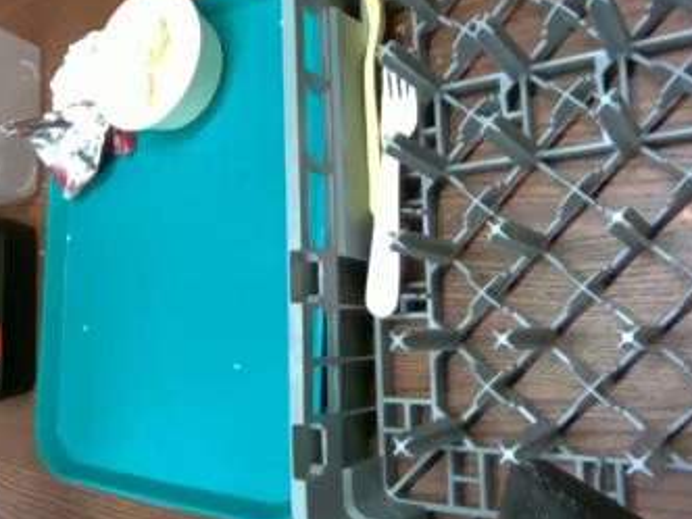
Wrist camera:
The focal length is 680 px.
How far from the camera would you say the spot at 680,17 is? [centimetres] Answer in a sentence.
In camera coordinates, the spot at 680,17 has a depth of 38.8 centimetres.
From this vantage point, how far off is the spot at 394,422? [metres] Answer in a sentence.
The distance between the lens and the spot at 394,422 is 0.438 metres.
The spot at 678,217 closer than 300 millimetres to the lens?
no
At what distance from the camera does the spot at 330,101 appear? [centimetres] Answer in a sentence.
Measured from the camera, the spot at 330,101 is 41.9 centimetres away.
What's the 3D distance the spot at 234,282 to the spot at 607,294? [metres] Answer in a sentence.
Measured point to point, the spot at 234,282 and the spot at 607,294 are 0.258 metres apart.
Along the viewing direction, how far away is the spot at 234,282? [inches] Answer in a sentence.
The spot at 234,282 is at a depth of 20.3 inches.
